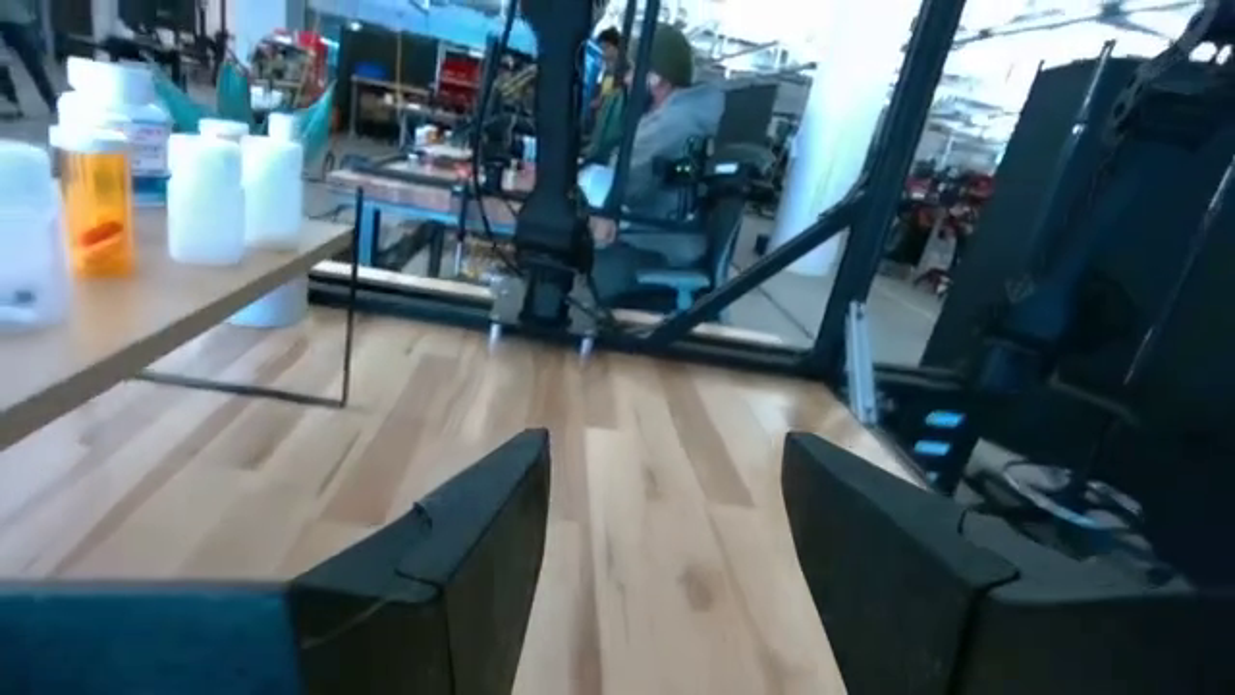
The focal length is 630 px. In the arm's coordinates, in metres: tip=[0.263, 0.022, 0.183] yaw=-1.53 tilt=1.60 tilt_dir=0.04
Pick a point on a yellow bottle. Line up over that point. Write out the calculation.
Yellow bottle: at (97, 182)
Going straight down, the gripper lands: below the picture
Error right in the picture ≈ -0.241 m
Error up in the picture ≈ 0.181 m
Picture right, in the arm's axes = (cos(yaw), sin(yaw)) = (cos(-1.53), sin(-1.53)) = (0.041, -0.999)
Picture up, in the arm's axes = (-sin(yaw), cos(yaw)) = (0.999, 0.041)
Move = error right × picture right + error up × picture up = -0.241 × (0.041, -0.999) + 0.181 × (0.999, 0.041) = (0.171, 0.248) m
New position = tip + move = (0.263, 0.022) + (0.171, 0.248) = (0.434, 0.270) m
Distance to move = √(0.171² + 0.248²) = 0.301 m
Lined up already (within 0.02 m)? 0.301 ≥ 0.02, so no
